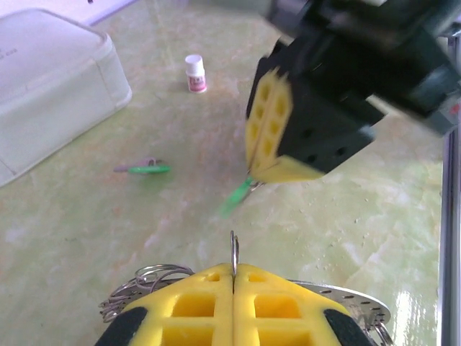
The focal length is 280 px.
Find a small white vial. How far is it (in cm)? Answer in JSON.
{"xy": [194, 61], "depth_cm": 41.0}
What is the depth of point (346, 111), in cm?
13.8
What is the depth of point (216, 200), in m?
0.312
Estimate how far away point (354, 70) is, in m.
0.126
